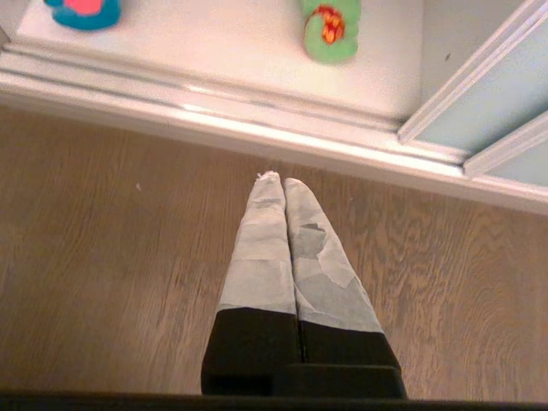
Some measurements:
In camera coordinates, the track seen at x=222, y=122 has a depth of 66.4 cm.
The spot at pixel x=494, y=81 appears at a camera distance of 51.6 cm.
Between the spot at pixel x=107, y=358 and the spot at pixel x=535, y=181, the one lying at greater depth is the spot at pixel x=535, y=181.
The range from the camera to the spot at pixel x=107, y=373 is 58.9 cm.
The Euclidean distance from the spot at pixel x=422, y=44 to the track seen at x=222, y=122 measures 43.8 cm.
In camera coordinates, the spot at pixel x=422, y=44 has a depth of 75.9 cm.
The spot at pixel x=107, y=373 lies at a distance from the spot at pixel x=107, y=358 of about 2.4 cm.
